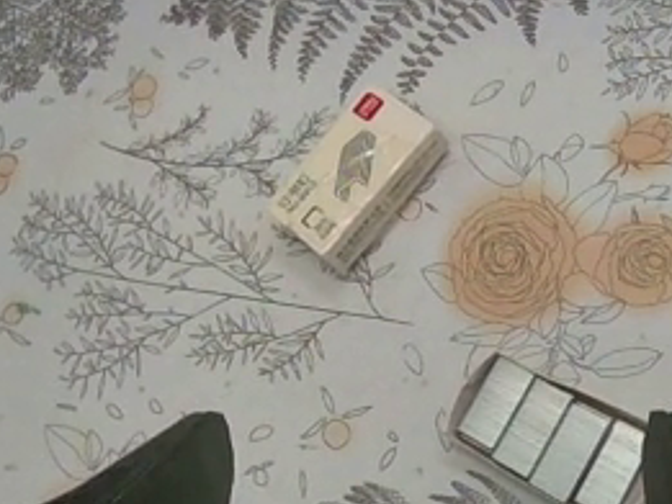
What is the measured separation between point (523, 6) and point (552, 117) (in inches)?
1.64

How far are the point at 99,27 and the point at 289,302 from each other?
0.454ft

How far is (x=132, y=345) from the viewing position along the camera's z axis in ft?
1.15

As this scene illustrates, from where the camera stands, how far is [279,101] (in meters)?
0.36

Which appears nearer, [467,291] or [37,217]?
[467,291]

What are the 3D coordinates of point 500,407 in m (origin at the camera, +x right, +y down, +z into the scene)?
(0.048, 0.045, 0.287)

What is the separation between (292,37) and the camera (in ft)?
1.19

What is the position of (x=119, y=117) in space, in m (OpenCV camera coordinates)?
(-0.077, -0.049, 0.380)

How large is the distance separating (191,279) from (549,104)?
0.435ft

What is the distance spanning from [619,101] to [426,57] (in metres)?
0.07

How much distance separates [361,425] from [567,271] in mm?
79

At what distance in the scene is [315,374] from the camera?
32.4 cm

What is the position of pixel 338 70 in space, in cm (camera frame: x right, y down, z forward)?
(0.2, -6.2, 35.2)

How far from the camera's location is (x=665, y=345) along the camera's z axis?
28.7 cm

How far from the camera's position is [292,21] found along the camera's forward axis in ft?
1.20

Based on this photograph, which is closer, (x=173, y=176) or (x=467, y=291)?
(x=467, y=291)

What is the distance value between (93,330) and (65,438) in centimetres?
3.8

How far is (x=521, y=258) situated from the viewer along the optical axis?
310 millimetres

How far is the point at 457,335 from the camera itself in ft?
1.02

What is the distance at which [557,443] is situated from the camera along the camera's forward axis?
279 mm
